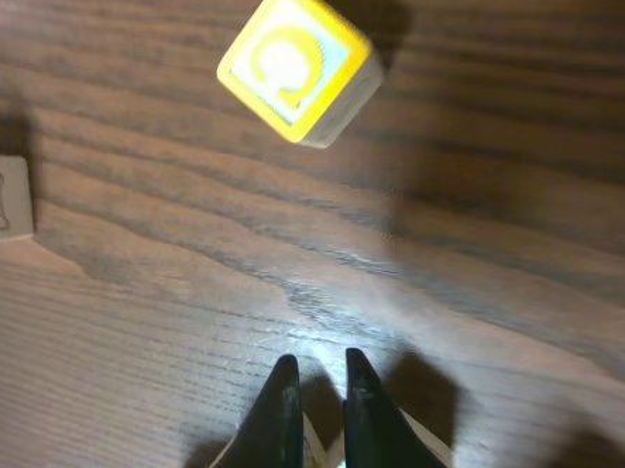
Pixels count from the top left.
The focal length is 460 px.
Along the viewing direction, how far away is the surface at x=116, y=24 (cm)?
15.6 centimeters.

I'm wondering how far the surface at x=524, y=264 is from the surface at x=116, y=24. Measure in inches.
6.1 inches.

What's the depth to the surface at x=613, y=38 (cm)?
11.8 centimeters.

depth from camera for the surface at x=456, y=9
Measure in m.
0.127 meters.

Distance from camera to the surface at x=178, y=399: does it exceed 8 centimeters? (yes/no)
Yes.

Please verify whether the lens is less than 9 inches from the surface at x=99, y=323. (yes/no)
Yes.

